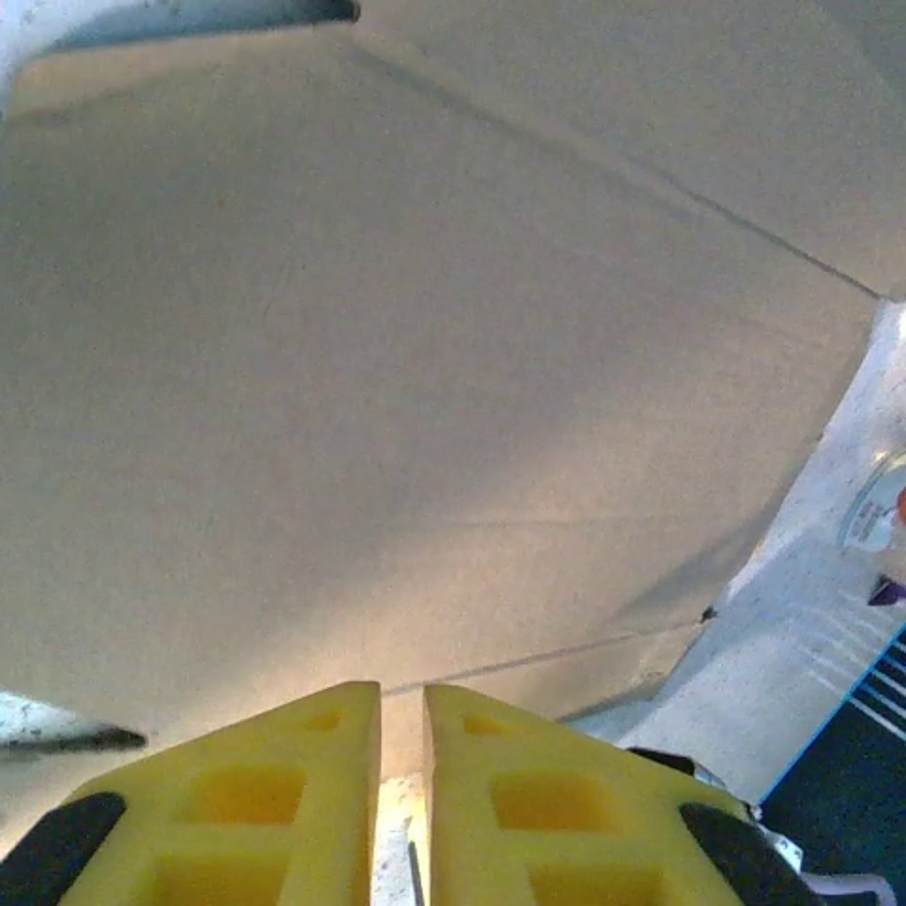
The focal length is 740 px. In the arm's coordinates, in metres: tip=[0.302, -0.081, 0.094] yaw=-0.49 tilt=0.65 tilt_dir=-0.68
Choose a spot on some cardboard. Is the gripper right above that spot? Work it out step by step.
Cardboard: at (416, 340)
Where the gripper would land: (159, 439)
Error right in the picture ~ 0.064 m
Error up in the picture ~ 0.005 m
Picture right, in the arm's axes = (cos(yaw), sin(yaw)) = (cos(-0.49), sin(-0.49)) = (0.882, -0.471)
Picture up, in the arm's axes = (-sin(yaw), cos(yaw)) = (0.471, 0.882)
Move = error right * picture right + error up * picture up = 0.064 * (0.882, -0.471) + 0.005 * (0.471, 0.882) = (0.059, -0.026) m
Goal = tip + move = (0.302, -0.081) + (0.059, -0.026) = (0.361, -0.107) m
Length of the move = sqrt(0.059**2 + (-0.026)**2) = 0.064 m
Lined up (within 0.02 m)? 0.064 >= 0.02, so no
